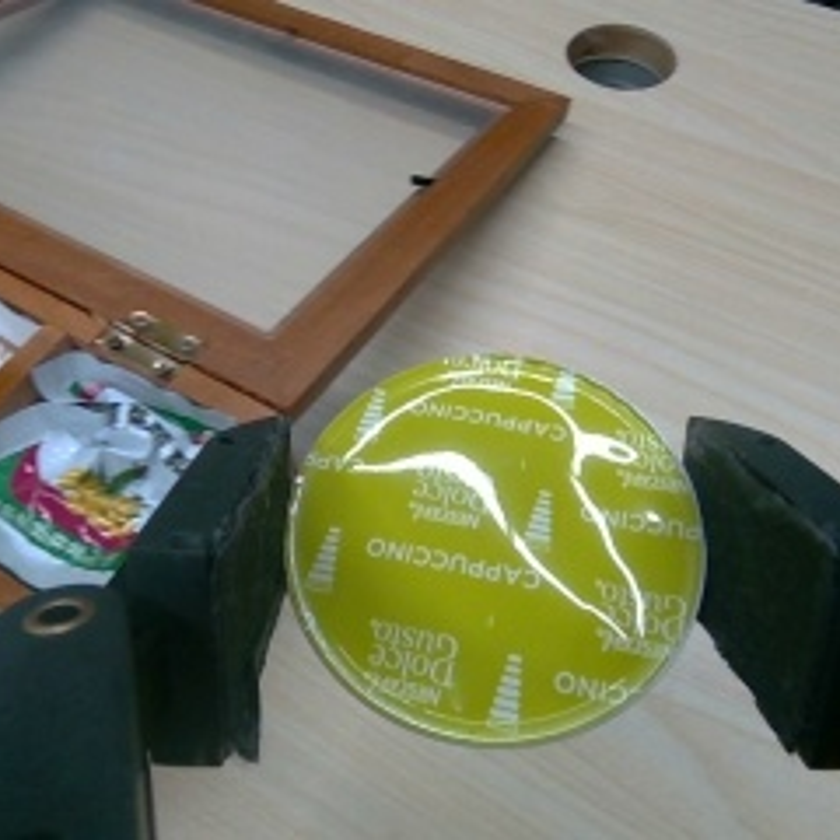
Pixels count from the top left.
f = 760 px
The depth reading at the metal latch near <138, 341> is 19.8 cm.
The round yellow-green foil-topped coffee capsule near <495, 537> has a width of 4.5 cm.
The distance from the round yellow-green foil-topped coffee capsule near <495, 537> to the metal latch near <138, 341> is 14.5 cm.
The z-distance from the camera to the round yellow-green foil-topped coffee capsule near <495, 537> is 8.2 cm.
